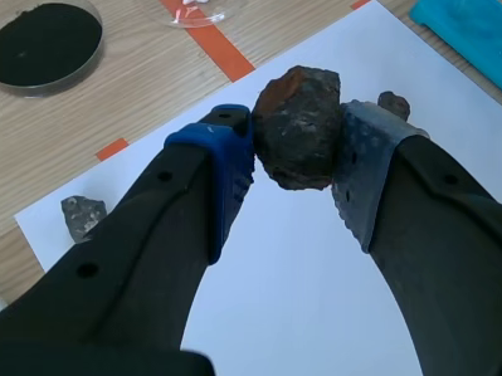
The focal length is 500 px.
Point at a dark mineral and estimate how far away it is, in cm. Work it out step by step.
Position in the image: (296, 115)
Opposite edges: (254, 128), (339, 128)
Span in pixels = 339 − 254 = 85 px
Physical span ≈ 2.4 cm
Distance = focal length × physical span / span in pixels = 500 × 2.4 / 85 = 14.1 cm
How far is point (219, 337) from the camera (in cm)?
25.5
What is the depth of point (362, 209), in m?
0.128
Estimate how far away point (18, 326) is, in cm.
6.7
